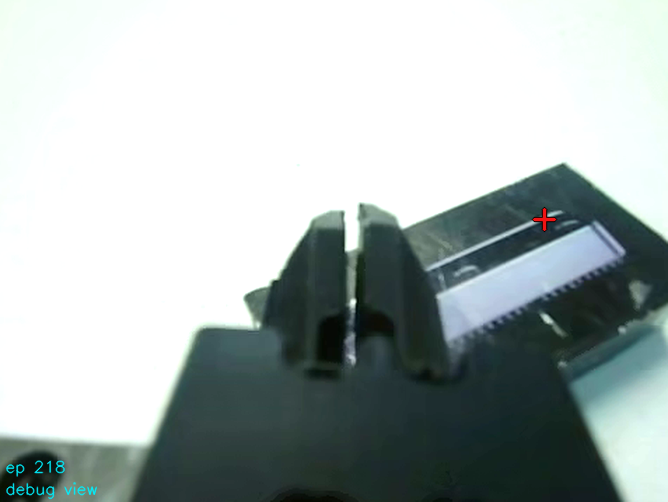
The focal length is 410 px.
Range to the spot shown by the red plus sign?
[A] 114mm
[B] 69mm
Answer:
A
